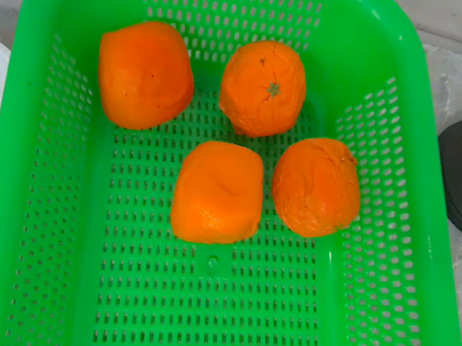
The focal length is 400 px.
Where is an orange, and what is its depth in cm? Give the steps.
Position in the image: (217, 199)
Edge pixels: (174, 188), (262, 198)
Apparent size = √((262 - 174)² + (198 - 188)²) = 89 px
True size ≈ 6.0 cm
Distance = focal length · true size / apparent size = 400 · 6.0 / 89 = 27.0 cm
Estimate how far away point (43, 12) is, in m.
0.244
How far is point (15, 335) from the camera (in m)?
0.214
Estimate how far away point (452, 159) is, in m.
0.365
